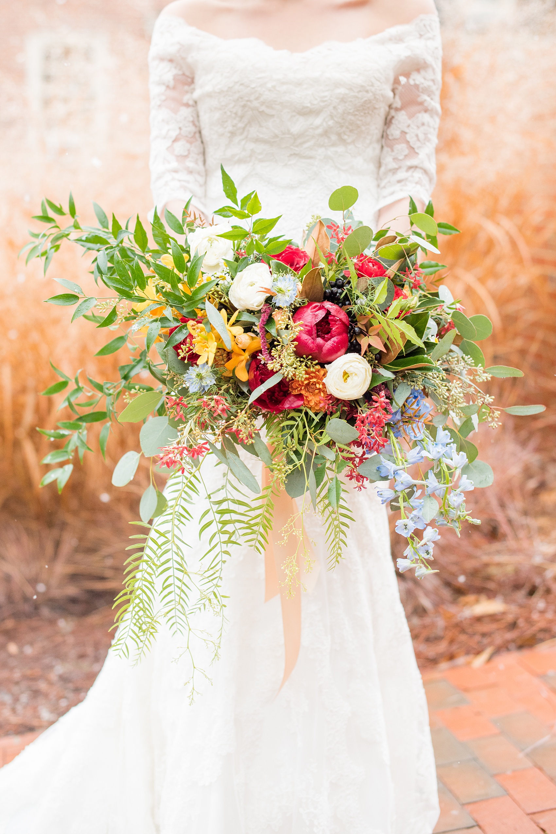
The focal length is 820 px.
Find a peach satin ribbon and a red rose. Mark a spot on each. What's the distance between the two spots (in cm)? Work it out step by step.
Peach satin ribbon: at (279, 575), depth ~ 110.5 cm
Red rose: at (273, 393), depth ~ 98.0 cm
Gap in the image plane ~ 24.2 cm
Depth gap = 110.5 - 98.0 = 12.5 cm
Straight-line distance = sqrt(gap in the image plane**2 + depth gap**2) = sqrt(24.2**2 + 12.5**2) = 27.2 cm
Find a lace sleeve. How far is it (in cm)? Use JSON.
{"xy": [173, 122], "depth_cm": 133.4}
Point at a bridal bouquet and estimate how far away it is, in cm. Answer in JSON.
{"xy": [273, 381], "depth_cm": 93.8}
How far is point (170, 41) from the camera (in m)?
1.319
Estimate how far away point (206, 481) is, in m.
1.238
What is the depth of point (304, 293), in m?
0.971
